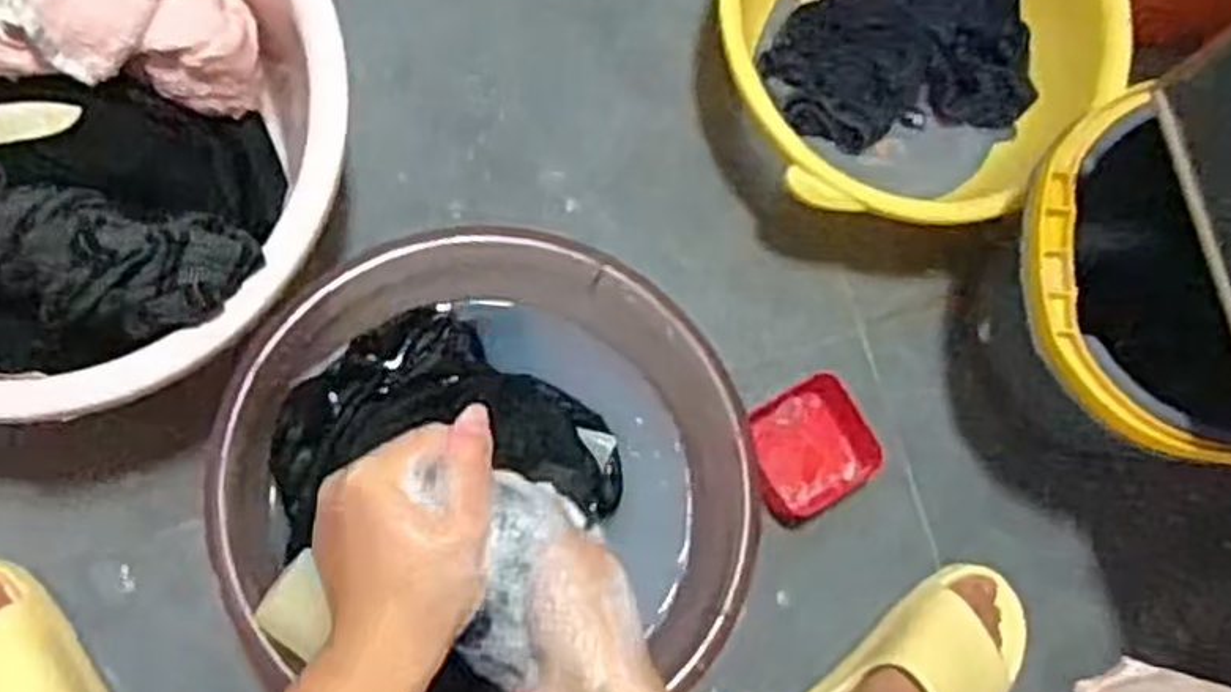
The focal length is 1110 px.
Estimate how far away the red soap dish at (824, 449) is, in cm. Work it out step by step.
Opposite edges: (759, 490), (870, 424)
Real span ≈ 9.9 cm
Span in the image = √((870 − 759)² + (490 − 424)²) = 129 px
Depth = focal length × real span / span in the image = 1110 × 9.9 / 129 = 85.2 cm
